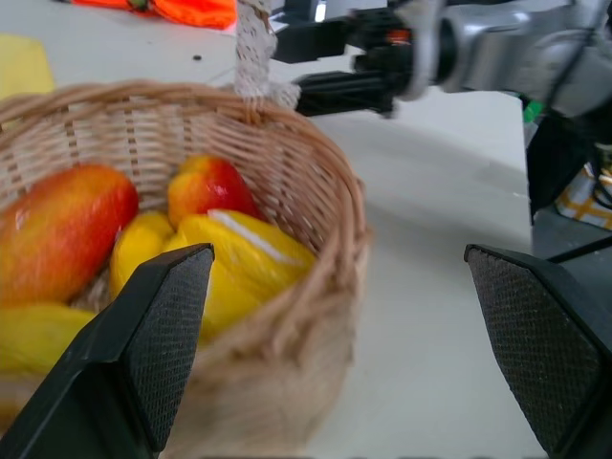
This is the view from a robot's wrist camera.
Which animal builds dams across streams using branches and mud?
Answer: The beaver
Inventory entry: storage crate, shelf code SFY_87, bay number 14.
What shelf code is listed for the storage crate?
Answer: The storage crate's shelf code is SFY_87.
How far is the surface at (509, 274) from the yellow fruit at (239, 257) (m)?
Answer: 0.123 m
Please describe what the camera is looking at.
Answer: A woven basket holding red and yellow fruit sits on a pale table, with two dark gripper fingers in the foreground. Another robot arm reaches in from the upper right, with its gripper at the basket's rim. Something bright orange lies near the top edge.
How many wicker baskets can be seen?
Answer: Just one
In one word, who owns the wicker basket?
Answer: Unknown
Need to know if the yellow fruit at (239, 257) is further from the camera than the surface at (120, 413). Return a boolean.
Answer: True
